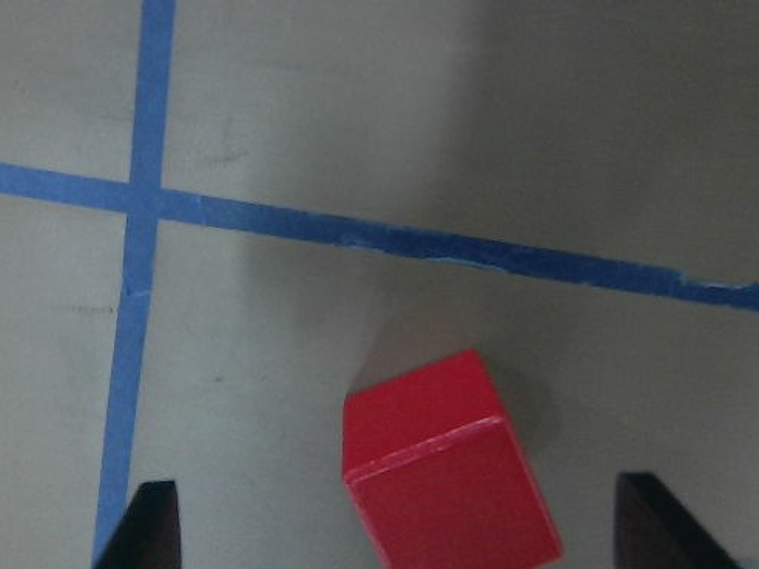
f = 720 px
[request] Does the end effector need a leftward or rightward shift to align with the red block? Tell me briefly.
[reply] Going by the photo, right.
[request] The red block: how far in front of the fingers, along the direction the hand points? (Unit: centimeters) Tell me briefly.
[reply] I'd say 1.6 cm.
